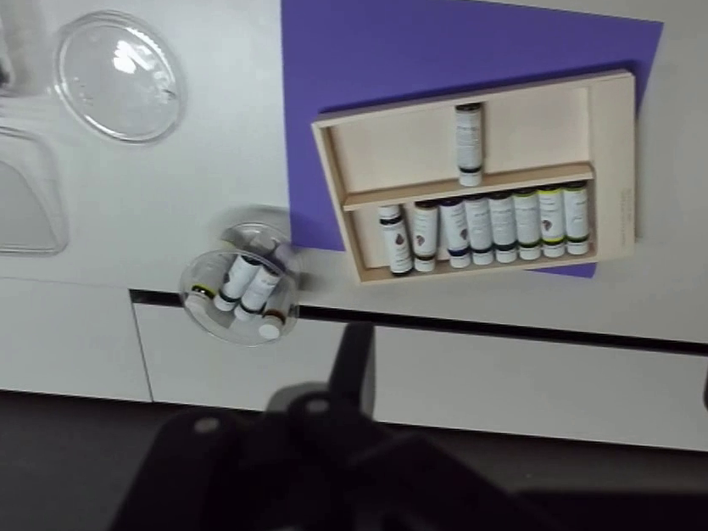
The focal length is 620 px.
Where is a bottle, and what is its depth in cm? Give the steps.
Location: (397, 244)
Edge pixels: (388, 205), (404, 276)
Apparent span = √((404 − 388)² + (276 − 205)²) = 73 px
True span ≈ 7.7 cm
Distance = focal length × true span ÷ apparent span = 620 × 7.7 ÷ 73 = 65.4 cm
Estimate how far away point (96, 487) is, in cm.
73.2
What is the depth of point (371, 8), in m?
0.534
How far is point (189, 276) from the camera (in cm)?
62.5
